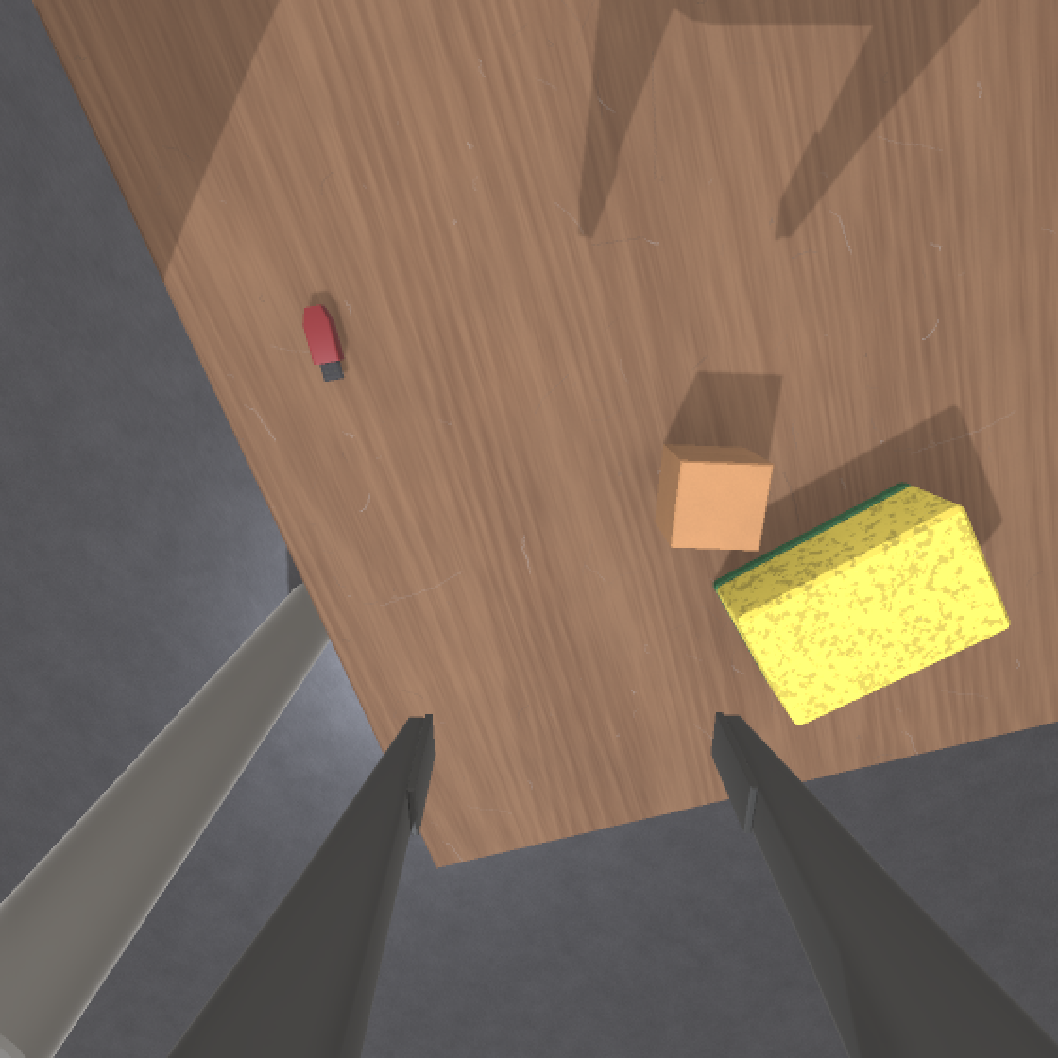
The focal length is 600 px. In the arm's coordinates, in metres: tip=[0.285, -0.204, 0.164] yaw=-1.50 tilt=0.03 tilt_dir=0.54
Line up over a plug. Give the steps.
Plug: pixel (324, 341)
Where the gripper would land: (555, 536)
Gap right in the picture ≈ -0.091 m
Gap up in the picture ≈ 0.084 m
Picture right, in the arm's axes = (cos(yaw), sin(yaw)) = (cos(-1.50), sin(-1.50)) = (0.071, -0.997)
Picture up, in the arm's axes = (-sin(yaw), cos(yaw)) = (0.997, 0.071)
Move = gap right × picture right + gap up × picture up = -0.091 × (0.071, -0.997) + 0.084 × (0.997, 0.071) = (0.077, 0.097) m
Target = tip + move = (0.285, -0.204) + (0.077, 0.097) = (0.362, -0.107) m
Distance to move = √(0.077² + 0.097²) = 0.124 m
Lined up before the move (within 0.02 m)? 0.124 ≥ 0.02, so no
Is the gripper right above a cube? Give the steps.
Cube: pixel (713, 497)
Where the gripper would land: (555, 536)
Gap right in the picture ≈ 0.057 m
Gap up in the picture ≈ 0.026 m
Picture right, in the arm's axes = (cos(yaw), sin(yaw)) = (cos(-1.50), sin(-1.50)) = (0.071, -0.997)
Picture up, in the arm's axes = (-sin(yaw), cos(yaw)) = (0.997, 0.071)
Move = gap right × picture right + gap up × picture up = 0.057 × (0.071, -0.997) + 0.026 × (0.997, 0.071) = (0.030, -0.055) m
Target = tip + move = (0.285, -0.204) + (0.030, -0.055) = (0.315, -0.259) m
Distance to move = √(0.030² + (-0.055)²) = 0.063 m
Lined up (within 0.02 m)? 0.063 ≥ 0.02, so no
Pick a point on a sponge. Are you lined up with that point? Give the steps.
Sponge: pixel (864, 599)
Where the gripper would land: (555, 536)
Gap right in the picture ≈ 0.117 m
Gap up in the picture ≈ -0.013 m
Picture right, in the arm's axes = (cos(yaw), sin(yaw)) = (cos(-1.50), sin(-1.50)) = (0.071, -0.997)
Picture up, in the arm's axes = (-sin(yaw), cos(yaw)) = (0.997, 0.071)
Move = gap right × picture right + gap up × picture up = 0.117 × (0.071, -0.997) + (-0.013) × (0.997, 0.071) = (-0.005, -0.118) m
Target = tip + move = (0.285, -0.204) + (-0.005, -0.118) = (0.280, -0.322) m
Distance to move = √((-0.005)² + (-0.118)²) = 0.118 m
Lined up (within 0.02 m)? 0.118 ≥ 0.02, so no
